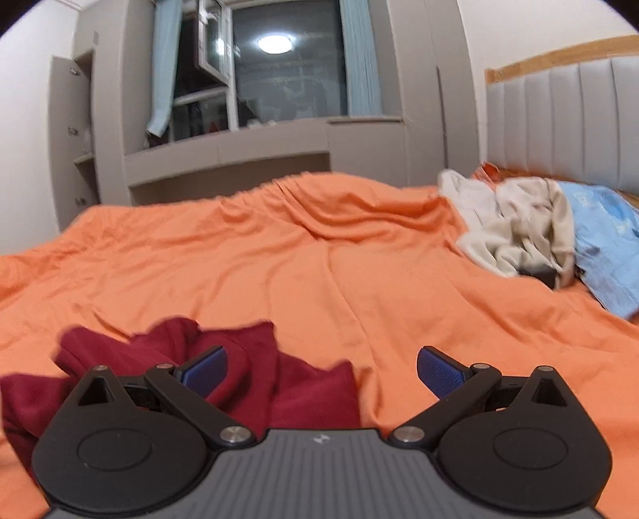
**Question:** What's the 3D distance the orange bedsheet at x=320, y=260 to the surface at x=264, y=102?
**Answer:** 231.4 cm

**Question:** How far is the orange bedsheet at x=320, y=260 from me, looking through this camera?
**Answer:** 54.9 cm

**Question:** From the camera, how far is the surface at x=74, y=271?
**Answer:** 70.5 cm

**Question:** Checking: how far is the surface at x=219, y=188 from my camera right now?
**Answer:** 181.7 cm

**Question:** So how far away from us is the surface at x=379, y=175 in this picture?
**Answer:** 170.3 cm

**Question:** Compare the depth of the surface at x=390, y=66 and the surface at x=264, y=102; which is closer to the camera?
**Answer:** the surface at x=390, y=66

